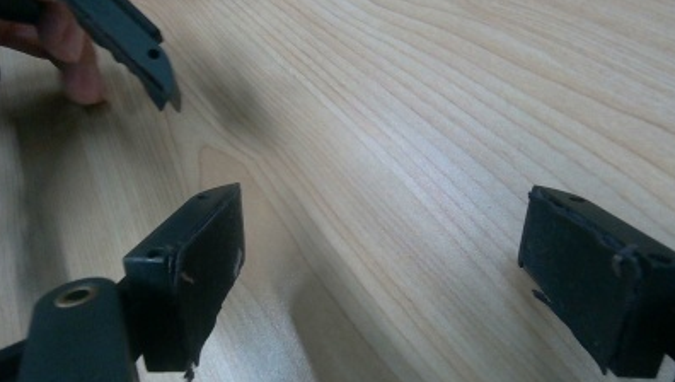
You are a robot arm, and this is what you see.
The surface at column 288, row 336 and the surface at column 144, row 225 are 0.075 m apart.
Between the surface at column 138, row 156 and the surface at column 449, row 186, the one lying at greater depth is the surface at column 138, row 156.
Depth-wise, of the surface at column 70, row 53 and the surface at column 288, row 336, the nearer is the surface at column 288, row 336.
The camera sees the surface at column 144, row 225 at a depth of 0.143 m.
